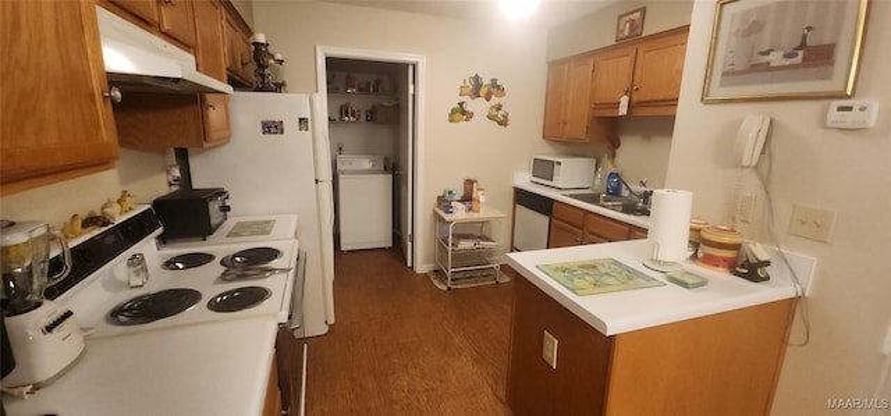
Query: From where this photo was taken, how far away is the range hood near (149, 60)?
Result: 138.8 cm
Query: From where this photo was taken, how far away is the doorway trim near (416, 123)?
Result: 427.2 cm
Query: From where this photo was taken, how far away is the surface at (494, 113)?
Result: 450.4 cm
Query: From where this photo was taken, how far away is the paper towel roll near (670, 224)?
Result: 189.5 cm
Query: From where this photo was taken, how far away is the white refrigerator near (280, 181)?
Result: 300.6 cm
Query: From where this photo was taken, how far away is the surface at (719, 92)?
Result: 208.0 cm
